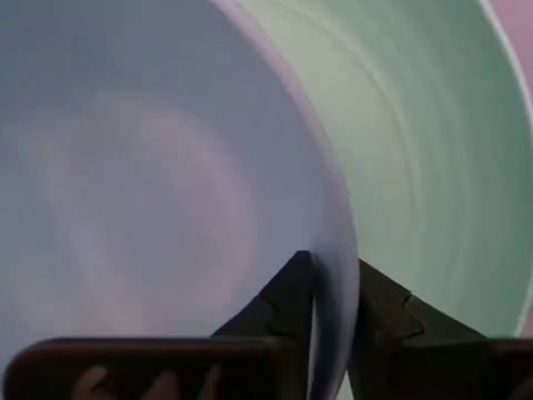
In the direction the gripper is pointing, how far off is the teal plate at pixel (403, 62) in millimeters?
53
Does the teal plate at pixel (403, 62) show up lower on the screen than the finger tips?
No
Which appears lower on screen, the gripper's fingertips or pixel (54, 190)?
The gripper's fingertips
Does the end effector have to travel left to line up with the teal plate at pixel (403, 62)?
No
